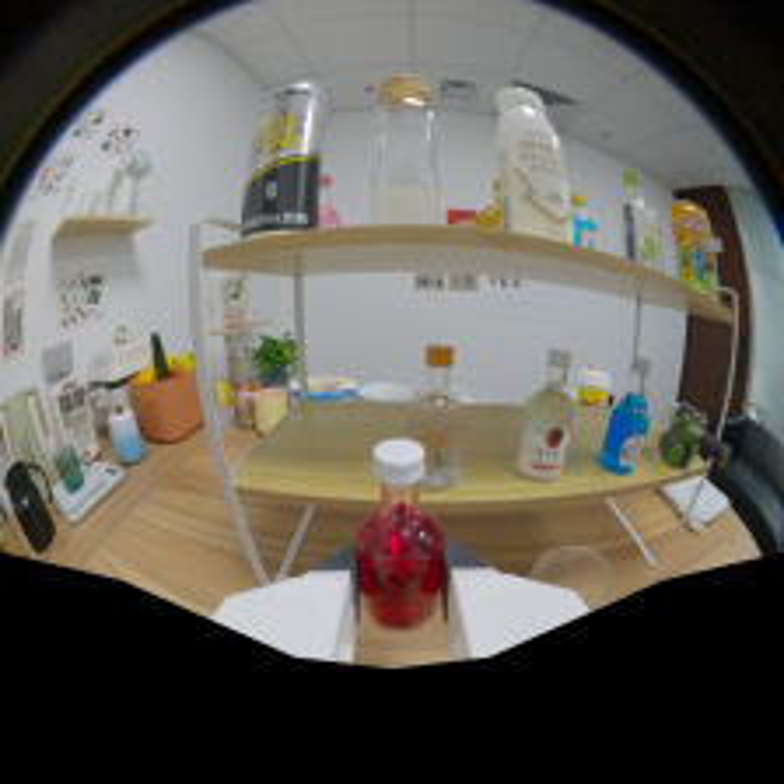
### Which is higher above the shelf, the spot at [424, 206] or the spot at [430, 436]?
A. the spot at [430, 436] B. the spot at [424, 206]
B

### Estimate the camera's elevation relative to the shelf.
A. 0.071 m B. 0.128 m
B

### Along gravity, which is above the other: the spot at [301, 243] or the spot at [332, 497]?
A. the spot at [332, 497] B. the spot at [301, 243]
B

